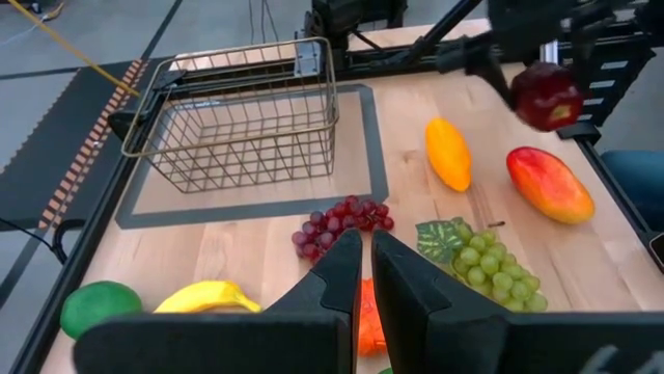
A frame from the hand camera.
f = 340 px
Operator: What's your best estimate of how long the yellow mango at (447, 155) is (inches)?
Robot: 4.3
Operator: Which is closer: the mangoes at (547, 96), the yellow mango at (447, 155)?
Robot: mangoes
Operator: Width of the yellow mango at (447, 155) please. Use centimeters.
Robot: 5.5
